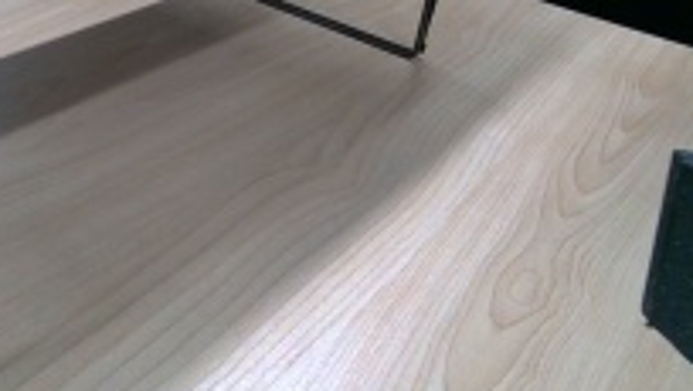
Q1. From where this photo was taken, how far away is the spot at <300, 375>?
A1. 32.4 cm.

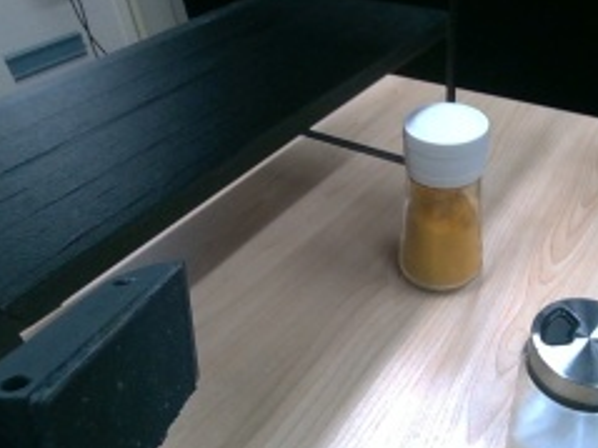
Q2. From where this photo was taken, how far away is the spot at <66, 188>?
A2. 34.1 cm.

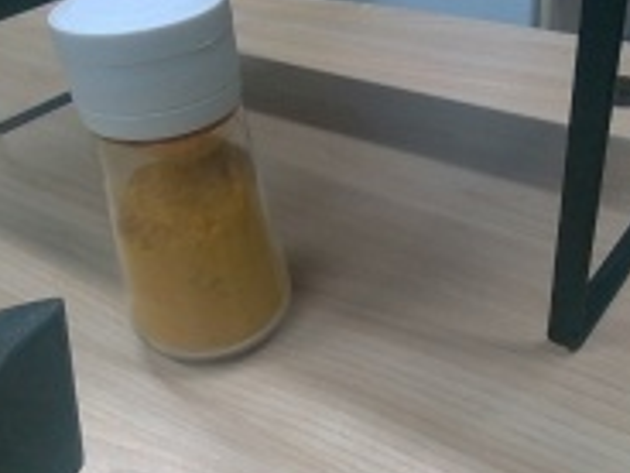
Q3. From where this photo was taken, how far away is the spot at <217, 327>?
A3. 34.0 cm.

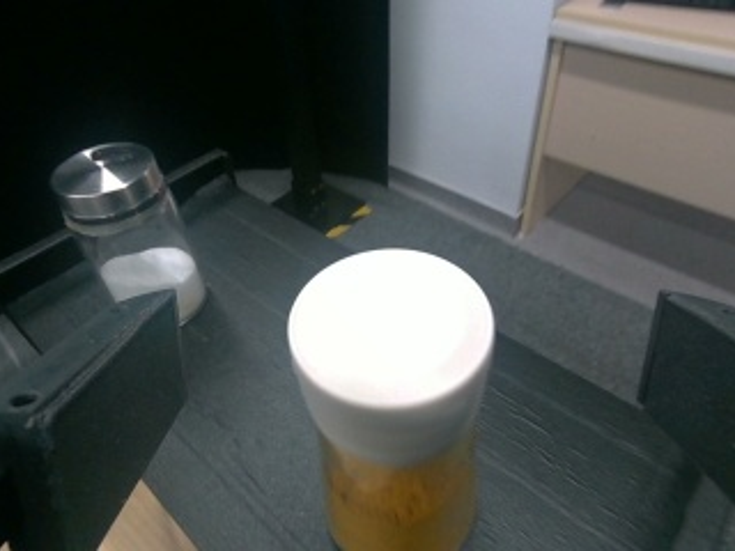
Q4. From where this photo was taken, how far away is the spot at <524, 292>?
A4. 189.3 cm.

